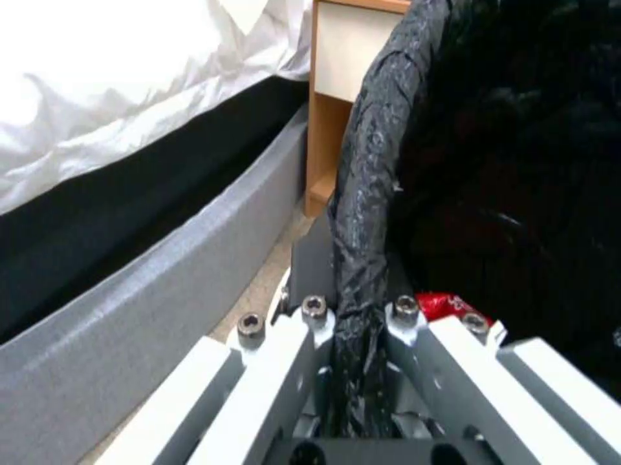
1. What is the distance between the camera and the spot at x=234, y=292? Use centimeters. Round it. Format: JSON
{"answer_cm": 68}
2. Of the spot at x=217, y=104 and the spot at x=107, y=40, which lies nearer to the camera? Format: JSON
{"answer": "spot at x=107, y=40"}
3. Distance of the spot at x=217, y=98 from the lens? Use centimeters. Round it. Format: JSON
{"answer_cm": 53}
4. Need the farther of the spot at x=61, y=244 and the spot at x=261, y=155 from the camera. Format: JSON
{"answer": "spot at x=261, y=155"}
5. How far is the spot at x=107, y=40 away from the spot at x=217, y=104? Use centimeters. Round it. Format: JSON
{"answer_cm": 19}
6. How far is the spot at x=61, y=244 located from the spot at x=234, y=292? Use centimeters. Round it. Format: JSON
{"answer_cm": 32}
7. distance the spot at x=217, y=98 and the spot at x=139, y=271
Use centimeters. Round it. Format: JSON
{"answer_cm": 24}
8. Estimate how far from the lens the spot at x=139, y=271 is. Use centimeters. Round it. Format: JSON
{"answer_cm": 47}
